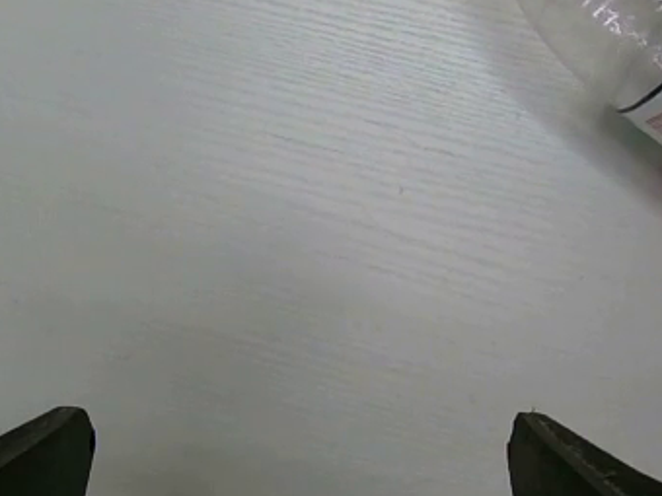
Query: Say the depth of the point at column 491, row 43.
A. 150 mm
B. 318 mm
Result: B.
Query: Camera-to-point at column 429, row 179 range?
A. 102 mm
B. 180 mm
C. 58 mm
D. 317 mm
Result: D.
Query: What's the z-distance of the point at column 30, row 191 from the camera?
A. 307 mm
B. 197 mm
Result: A.
Query: For this image, determine the depth of the point at column 222, row 403.
A. 560 mm
B. 1003 mm
C. 313 mm
D. 174 mm
Result: C.
Query: Please report the distance between the lens and the point at column 470, row 70.
A. 318 mm
B. 560 mm
Result: A.
Query: Please tell me the depth of the point at column 653, row 170 as seen from the camera.
A. 603 mm
B. 2105 mm
C. 323 mm
D. 1127 mm
Result: C.
Query: Tell me if the point at column 532, row 246 is nearer to the camera than 200 mm.
A. No
B. Yes
Result: A.
Query: How far is the point at column 222, row 403 located from the point at column 470, row 70?
A. 244 mm
B. 354 mm
C. 169 mm
D. 116 mm
Result: C.
